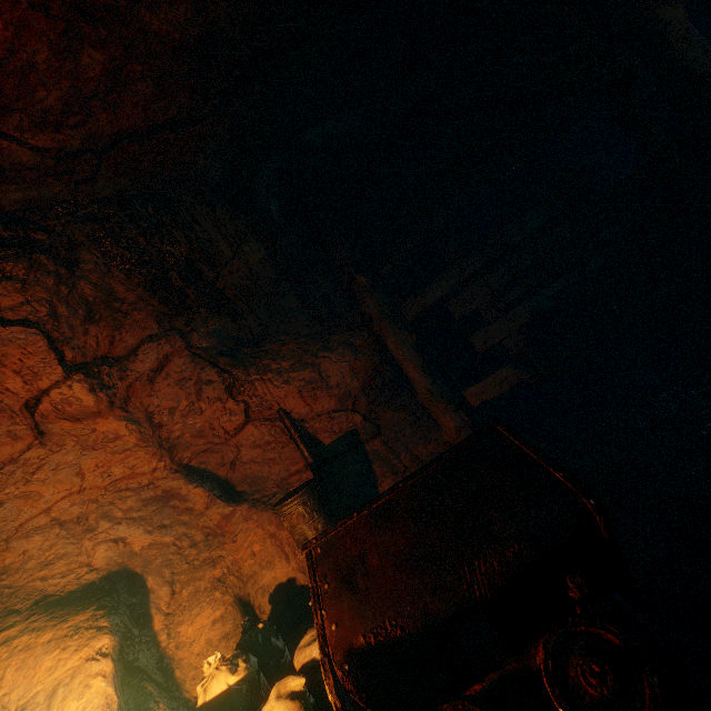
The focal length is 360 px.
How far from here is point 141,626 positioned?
3689mm

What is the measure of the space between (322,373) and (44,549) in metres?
3.69

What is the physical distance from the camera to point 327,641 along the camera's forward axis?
170 centimetres

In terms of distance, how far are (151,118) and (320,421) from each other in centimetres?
400

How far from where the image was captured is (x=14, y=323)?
3.52 metres

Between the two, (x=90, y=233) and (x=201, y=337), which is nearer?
(x=90, y=233)

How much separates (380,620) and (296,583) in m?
3.06

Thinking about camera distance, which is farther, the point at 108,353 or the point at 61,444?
the point at 108,353

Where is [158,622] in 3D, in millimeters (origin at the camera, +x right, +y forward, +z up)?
(-2123, 3828, -2877)

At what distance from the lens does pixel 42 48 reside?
2494 millimetres

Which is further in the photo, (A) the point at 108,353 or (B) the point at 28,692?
(A) the point at 108,353

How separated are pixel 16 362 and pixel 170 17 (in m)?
3.47

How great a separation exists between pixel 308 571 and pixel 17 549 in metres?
3.89

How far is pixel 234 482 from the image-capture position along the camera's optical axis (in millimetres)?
5426

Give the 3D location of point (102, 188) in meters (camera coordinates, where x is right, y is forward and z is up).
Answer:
(-2.74, 3.85, 1.81)

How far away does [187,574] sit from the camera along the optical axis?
169 inches

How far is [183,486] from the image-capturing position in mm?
4832

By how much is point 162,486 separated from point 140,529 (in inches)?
23.7

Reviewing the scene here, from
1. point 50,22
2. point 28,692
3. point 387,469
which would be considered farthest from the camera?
point 387,469

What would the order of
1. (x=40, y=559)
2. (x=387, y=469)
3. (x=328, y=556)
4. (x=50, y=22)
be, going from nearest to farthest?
(x=328, y=556)
(x=50, y=22)
(x=40, y=559)
(x=387, y=469)

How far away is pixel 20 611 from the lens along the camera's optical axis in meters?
3.33

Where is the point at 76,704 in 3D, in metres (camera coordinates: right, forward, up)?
(-2.07, 2.64, -2.59)

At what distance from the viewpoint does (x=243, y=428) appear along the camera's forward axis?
5.14 m
